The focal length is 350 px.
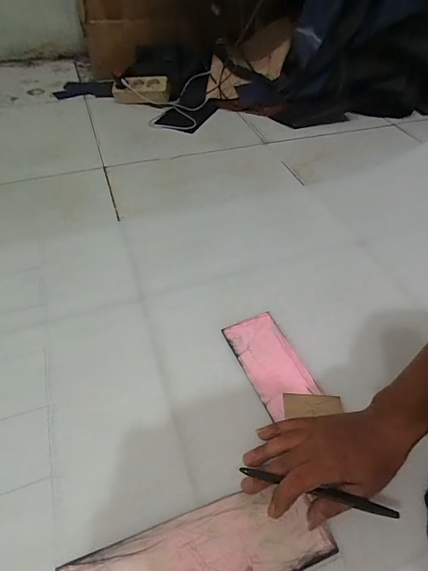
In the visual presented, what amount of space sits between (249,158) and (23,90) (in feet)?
2.309

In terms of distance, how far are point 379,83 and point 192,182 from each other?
1.989ft

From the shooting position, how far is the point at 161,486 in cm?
36.9

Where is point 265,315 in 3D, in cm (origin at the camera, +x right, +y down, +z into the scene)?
(7.5, 4.3, 50.9)

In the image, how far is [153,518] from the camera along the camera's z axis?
0.347 m

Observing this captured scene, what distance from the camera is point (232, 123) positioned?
35.53 inches

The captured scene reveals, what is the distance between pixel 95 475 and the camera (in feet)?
1.226

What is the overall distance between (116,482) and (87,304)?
0.827ft

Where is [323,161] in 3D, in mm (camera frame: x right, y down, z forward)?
(258, -291, 823)

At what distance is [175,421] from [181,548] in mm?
122

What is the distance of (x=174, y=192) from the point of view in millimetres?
705

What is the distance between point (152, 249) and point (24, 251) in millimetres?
208

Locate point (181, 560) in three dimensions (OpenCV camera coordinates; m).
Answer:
(-0.030, 0.256, 0.326)

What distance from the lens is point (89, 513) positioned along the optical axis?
35.0cm

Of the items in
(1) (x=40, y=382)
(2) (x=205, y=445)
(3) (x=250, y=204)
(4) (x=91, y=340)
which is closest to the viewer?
(2) (x=205, y=445)

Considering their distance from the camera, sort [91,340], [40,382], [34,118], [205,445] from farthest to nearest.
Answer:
[34,118] → [91,340] → [40,382] → [205,445]

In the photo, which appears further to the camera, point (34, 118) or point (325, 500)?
point (34, 118)

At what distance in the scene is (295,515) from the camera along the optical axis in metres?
0.353

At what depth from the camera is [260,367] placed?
1.489 feet

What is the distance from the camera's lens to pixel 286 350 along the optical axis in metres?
0.471

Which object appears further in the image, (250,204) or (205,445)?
(250,204)

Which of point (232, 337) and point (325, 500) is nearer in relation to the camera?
point (325, 500)

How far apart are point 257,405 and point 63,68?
1.196 m
